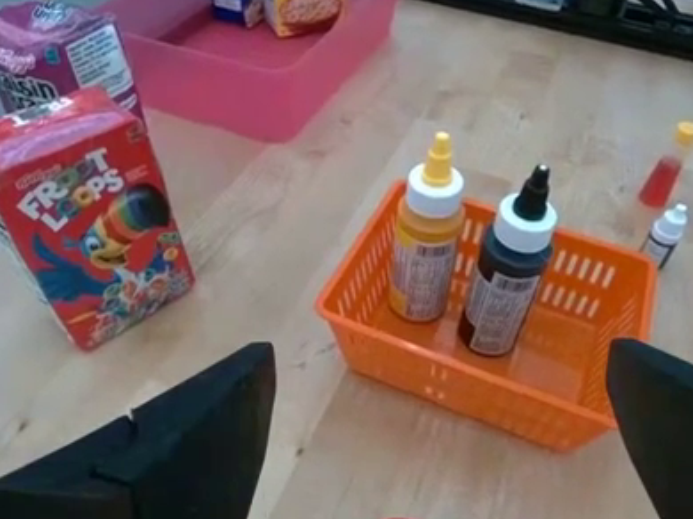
Input: How long do you think the red carton seen at <79, 217> is, in inches? Answer in a sentence.
Output: End to end, the red carton seen at <79, 217> spans about 5.0 in.
Input: how wide would u say the red carton seen at <79, 217> is
Give it in inches. Answer in a sentence.
Output: The physical width of the red carton seen at <79, 217> comes out to 2.9 in.
Input: what depth is the pink carton seen at <47, 55> at
Give it in inches. Answer in a sentence.
Output: The distance from the camera to the pink carton seen at <47, 55> is 12.2 in.
